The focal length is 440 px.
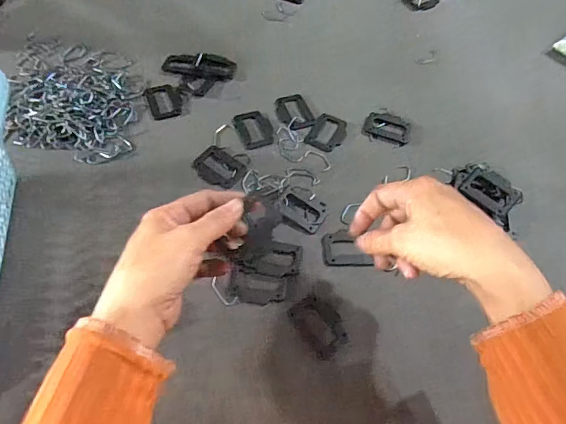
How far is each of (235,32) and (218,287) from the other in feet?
1.227

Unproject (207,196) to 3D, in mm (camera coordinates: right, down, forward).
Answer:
(-57, -12, 335)

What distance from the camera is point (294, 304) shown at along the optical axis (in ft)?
1.279

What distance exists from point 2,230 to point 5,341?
10.5cm

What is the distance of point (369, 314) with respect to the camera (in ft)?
1.272

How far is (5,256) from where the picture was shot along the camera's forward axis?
1.306ft

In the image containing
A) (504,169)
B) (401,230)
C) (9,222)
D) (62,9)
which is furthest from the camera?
(62,9)

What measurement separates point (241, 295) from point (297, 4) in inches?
18.48

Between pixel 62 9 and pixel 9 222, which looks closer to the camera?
pixel 9 222

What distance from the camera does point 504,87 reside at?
1.848 ft

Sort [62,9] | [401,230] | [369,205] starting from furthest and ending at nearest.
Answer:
[62,9], [369,205], [401,230]

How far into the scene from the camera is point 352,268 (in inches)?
16.15

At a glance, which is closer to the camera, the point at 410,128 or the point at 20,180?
the point at 20,180

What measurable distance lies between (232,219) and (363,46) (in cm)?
39.4

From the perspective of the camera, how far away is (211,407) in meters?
0.342

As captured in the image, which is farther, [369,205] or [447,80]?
[447,80]

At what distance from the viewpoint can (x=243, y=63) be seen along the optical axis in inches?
22.38

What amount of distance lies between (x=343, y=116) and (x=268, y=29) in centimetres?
18.8

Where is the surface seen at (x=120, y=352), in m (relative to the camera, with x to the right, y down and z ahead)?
(-0.092, 0.079, 0.249)

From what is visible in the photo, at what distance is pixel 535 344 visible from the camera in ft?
0.792

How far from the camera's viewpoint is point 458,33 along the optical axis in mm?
618

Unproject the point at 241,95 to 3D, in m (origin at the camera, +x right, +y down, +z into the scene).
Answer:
(-0.050, -0.141, 0.535)

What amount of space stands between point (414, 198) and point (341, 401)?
0.172 m
